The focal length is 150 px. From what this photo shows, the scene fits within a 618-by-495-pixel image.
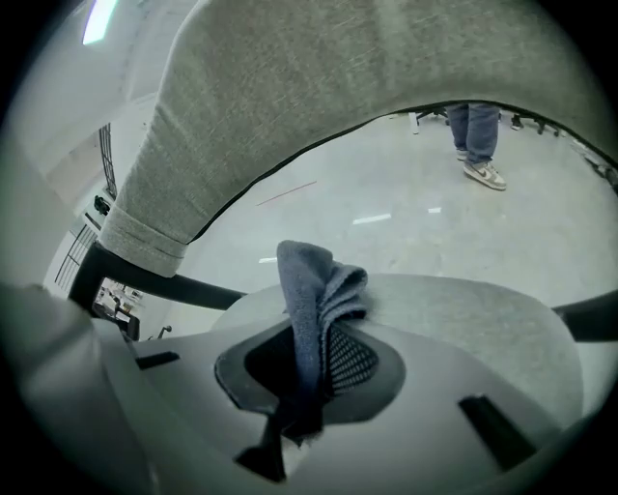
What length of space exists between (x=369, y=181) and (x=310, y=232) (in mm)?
571

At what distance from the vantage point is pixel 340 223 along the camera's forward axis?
859 millimetres

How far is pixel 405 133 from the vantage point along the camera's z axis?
118.4 centimetres

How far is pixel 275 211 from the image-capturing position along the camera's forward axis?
1358mm

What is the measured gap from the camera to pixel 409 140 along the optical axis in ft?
3.500

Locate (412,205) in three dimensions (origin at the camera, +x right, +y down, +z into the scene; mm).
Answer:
(537, -206, 680)

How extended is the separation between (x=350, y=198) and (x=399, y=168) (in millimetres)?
448

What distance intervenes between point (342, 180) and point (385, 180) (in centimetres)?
37.0

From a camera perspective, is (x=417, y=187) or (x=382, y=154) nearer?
(x=417, y=187)

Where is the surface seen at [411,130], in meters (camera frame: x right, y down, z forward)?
(1.100, -1.269, 1.181)

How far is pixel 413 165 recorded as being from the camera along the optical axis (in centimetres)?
84.6

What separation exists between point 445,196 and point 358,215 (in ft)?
1.661

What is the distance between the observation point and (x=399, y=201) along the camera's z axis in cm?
73.9

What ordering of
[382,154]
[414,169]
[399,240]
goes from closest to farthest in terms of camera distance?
[399,240], [414,169], [382,154]

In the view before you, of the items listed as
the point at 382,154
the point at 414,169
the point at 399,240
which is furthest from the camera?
the point at 382,154

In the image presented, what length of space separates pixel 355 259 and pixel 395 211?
1.150 ft

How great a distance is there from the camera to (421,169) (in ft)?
2.594

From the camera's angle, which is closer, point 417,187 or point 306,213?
point 417,187

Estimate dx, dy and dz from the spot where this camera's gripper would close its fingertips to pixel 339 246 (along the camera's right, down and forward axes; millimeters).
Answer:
(148, -40, 664)

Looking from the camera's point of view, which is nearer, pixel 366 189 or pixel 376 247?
pixel 376 247

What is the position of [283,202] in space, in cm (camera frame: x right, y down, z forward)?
(-29.6, -40.7, 138.9)

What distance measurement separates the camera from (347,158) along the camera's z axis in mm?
1363

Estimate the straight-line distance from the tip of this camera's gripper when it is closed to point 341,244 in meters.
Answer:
0.684

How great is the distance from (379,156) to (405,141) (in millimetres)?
355

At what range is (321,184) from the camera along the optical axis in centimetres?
126.0
